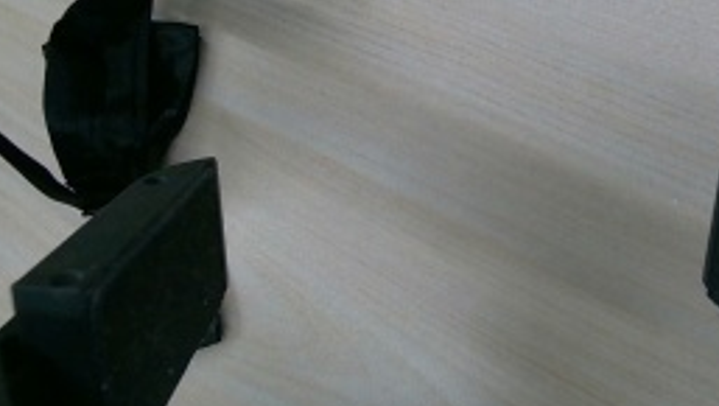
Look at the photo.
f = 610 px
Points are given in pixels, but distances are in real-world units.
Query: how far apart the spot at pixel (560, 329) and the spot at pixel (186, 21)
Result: Close to 14.0cm.
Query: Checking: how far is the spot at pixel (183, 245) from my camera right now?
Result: It's about 8.6cm away.
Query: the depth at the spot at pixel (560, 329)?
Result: The camera is 14.9cm from the spot at pixel (560, 329).
